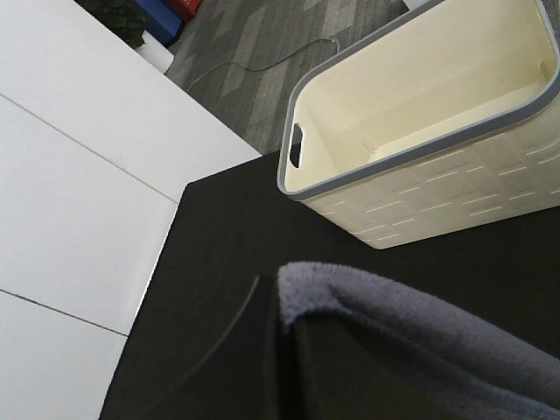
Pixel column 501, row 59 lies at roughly 624 mm from the camera.
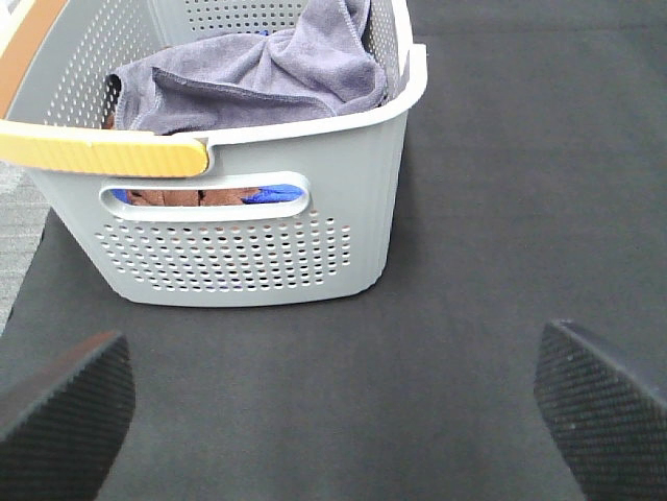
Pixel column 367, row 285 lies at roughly 417 mm from the camera.
